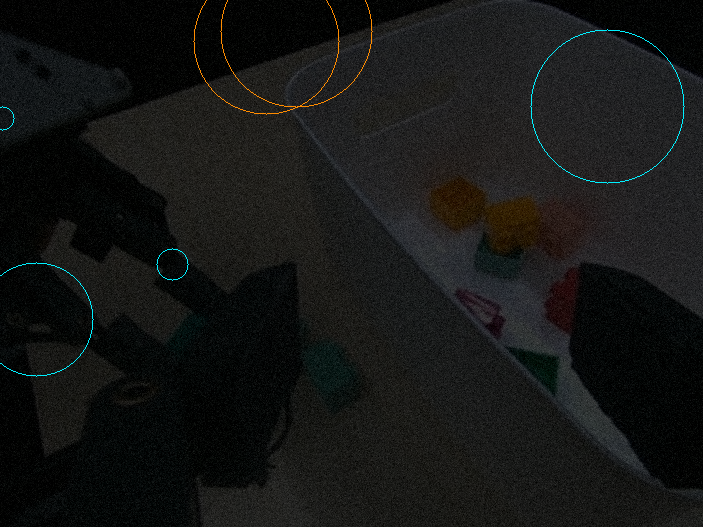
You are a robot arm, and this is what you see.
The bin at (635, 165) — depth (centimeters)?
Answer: Around 27.4 cm.
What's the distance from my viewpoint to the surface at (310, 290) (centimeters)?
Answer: Around 34.9 cm.
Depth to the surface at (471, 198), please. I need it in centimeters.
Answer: Around 36.1 cm.
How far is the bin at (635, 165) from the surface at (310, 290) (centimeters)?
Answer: Around 22.9 cm.
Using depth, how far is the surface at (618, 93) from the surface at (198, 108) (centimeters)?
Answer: Around 39.8 cm.
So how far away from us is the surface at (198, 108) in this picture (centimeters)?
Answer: Around 50.5 cm.
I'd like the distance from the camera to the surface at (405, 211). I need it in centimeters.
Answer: Around 37.2 cm.
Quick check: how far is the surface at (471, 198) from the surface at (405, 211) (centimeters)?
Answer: Around 5.2 cm.
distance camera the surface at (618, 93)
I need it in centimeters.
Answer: Around 26.3 cm.
